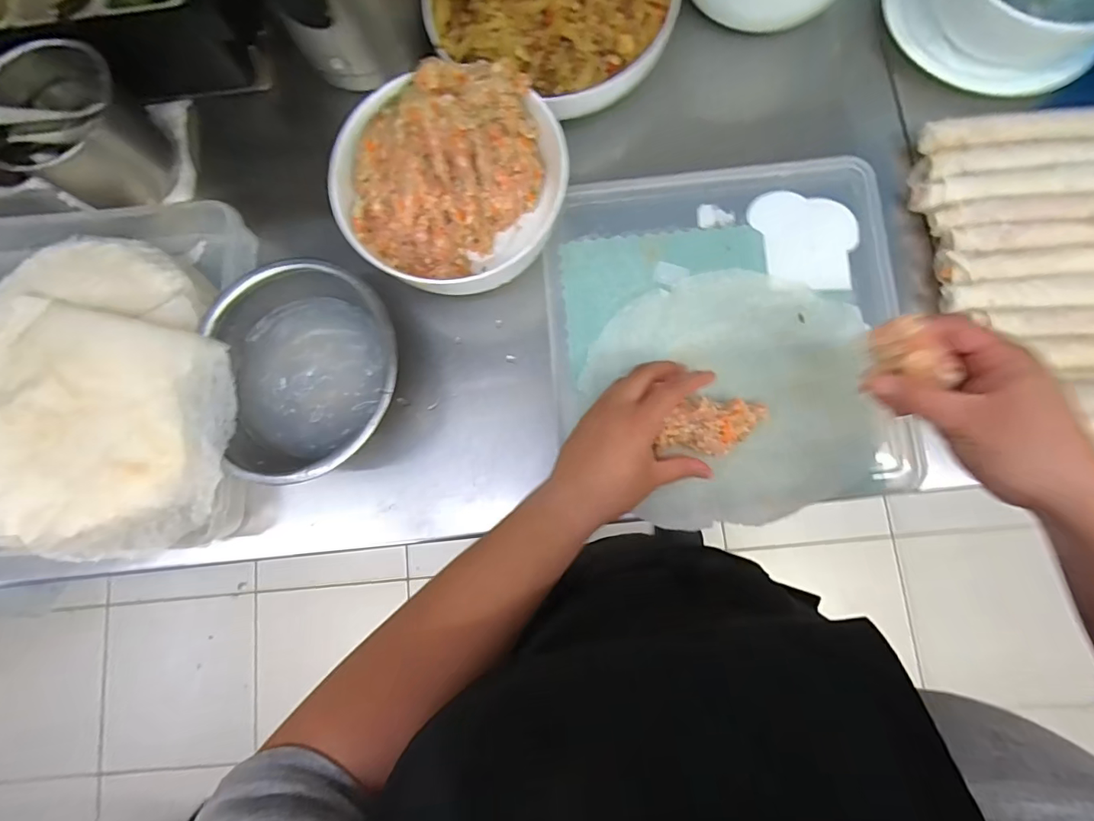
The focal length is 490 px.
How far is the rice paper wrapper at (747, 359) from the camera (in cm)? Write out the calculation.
Edge pixels: (586, 403), (878, 404)
Real size ≈ 25.0 cm
Size in pixels = √((878 − 586)² + (404 − 403)²) = 292 px
Depth = focal length × real size ÷ size in pixels = 490 × 25.0 ÷ 292 = 42.0 cm
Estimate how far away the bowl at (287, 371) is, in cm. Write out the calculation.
Edge pixels: (299, 259), (299, 483)
Real size ≈ 18.6 cm
Size in pixels = 483 − 259 = 224 px
Depth = focal length × real size ÷ size in pixels = 490 × 18.6 ÷ 224 = 40.7 cm
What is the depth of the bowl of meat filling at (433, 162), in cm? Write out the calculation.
Edge pixels: (328, 176), (568, 176)
Real size ≈ 20.1 cm
Size in pixels = 568 − 328 = 240 px
Depth = focal length × real size ÷ size in pixels = 490 × 20.1 ÷ 240 = 41.0 cm
